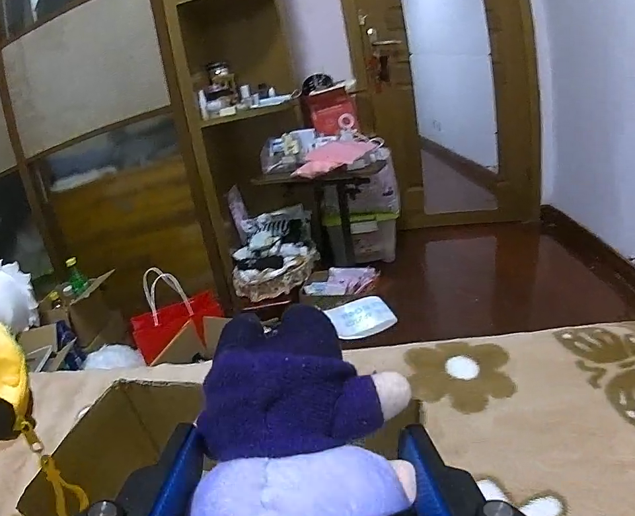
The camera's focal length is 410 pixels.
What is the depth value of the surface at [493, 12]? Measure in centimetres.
156.0 centimetres

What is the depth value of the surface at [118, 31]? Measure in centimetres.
107.8 centimetres

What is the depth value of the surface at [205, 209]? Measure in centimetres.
132.6 centimetres

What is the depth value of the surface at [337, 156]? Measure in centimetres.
114.0 centimetres

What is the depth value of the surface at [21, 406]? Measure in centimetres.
15.5 centimetres

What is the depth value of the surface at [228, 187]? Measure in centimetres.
143.8 centimetres

